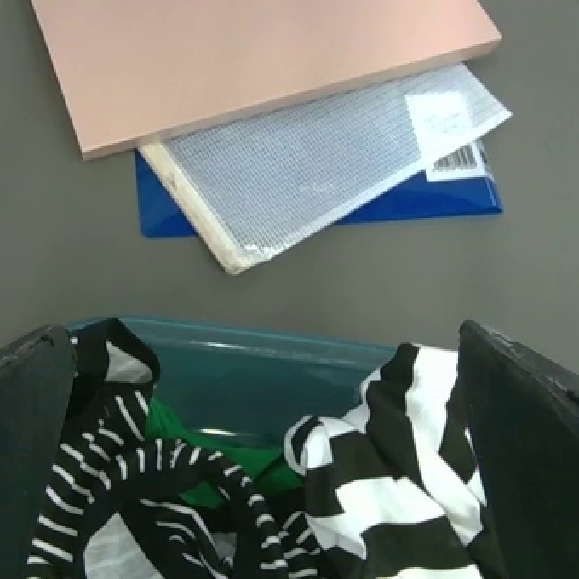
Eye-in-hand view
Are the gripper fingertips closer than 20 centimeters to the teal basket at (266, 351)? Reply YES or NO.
YES
